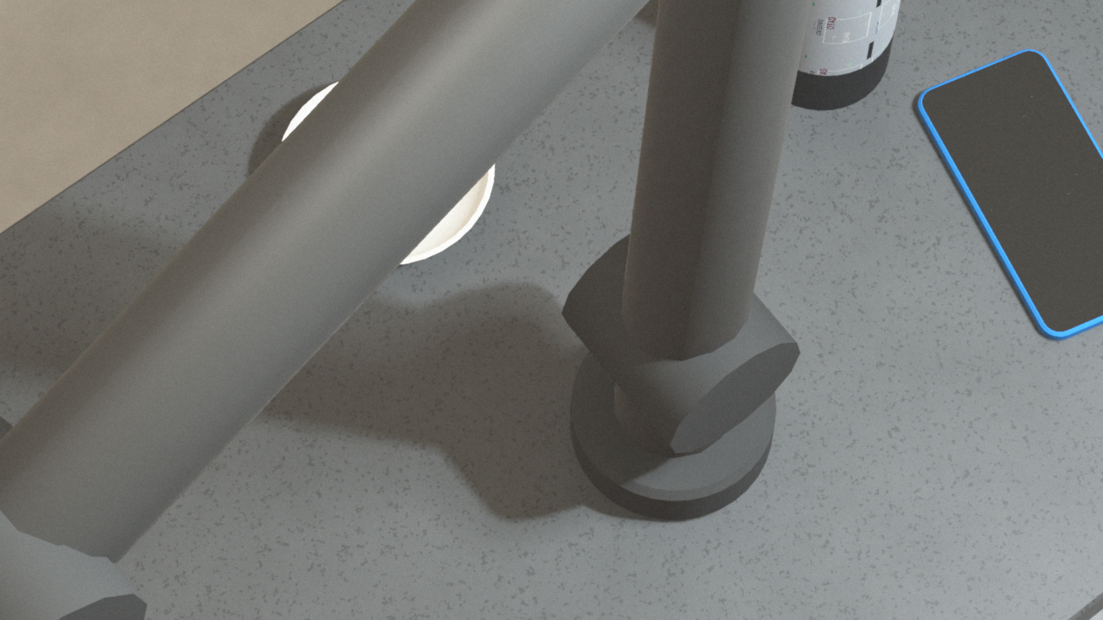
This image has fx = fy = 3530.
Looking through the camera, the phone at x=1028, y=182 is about 1.88 m away.
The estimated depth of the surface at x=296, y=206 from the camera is 1.25 m.
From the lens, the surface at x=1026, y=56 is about 1.92 m away.
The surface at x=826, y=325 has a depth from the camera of 1.86 m.
